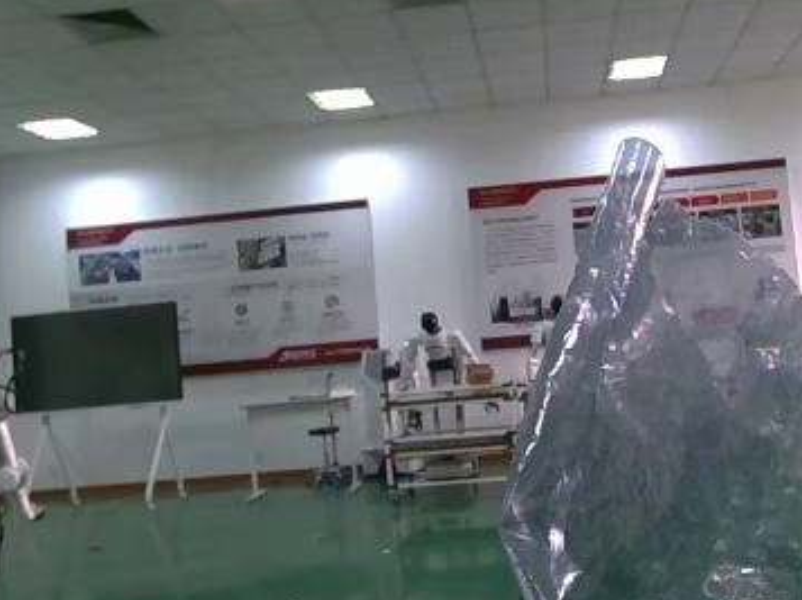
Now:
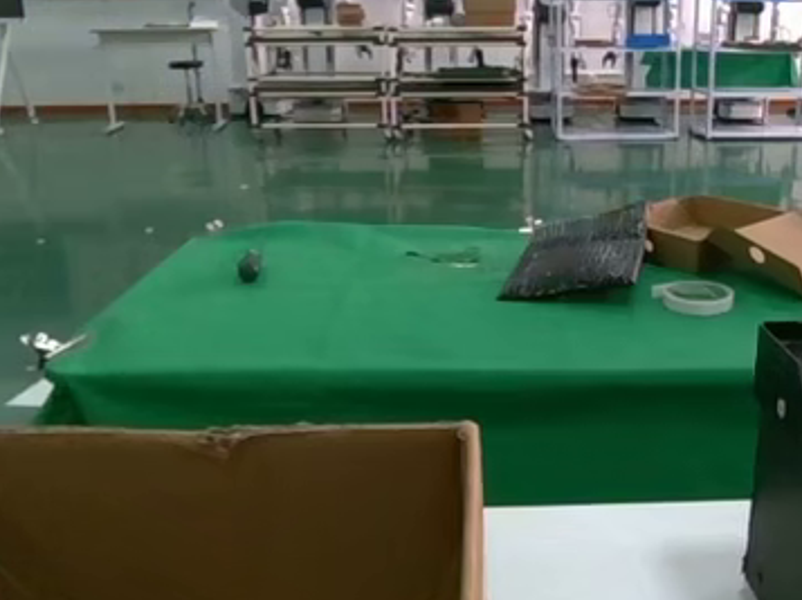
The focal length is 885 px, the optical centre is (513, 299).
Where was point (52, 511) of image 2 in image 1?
out of view
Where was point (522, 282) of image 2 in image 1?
out of view
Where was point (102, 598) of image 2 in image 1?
out of view
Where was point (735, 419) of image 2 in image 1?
out of view
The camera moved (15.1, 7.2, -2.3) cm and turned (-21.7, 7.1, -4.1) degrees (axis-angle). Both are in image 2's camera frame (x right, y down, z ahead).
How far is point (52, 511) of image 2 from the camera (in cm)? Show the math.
In image 1: out of view, so can't triangulate
Depth by eye ≈ 39.7 cm
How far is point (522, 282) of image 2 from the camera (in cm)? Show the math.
In image 1: out of view, so can't triangulate
Depth by eye ≈ 113.8 cm
